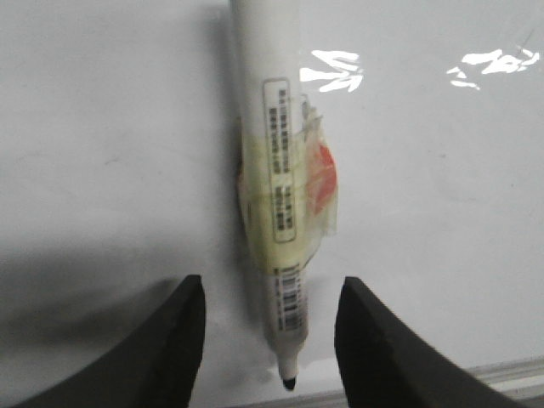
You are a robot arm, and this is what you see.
Distance between the spot at (277, 338) and the spot at (229, 315) please
Report lengths in centimeters. Reply in plain English.
=> approx 2.6 cm
Give a pixel on a white marker, and its distance along the optical axis in centimeters.
=> (277, 196), 10.6 cm
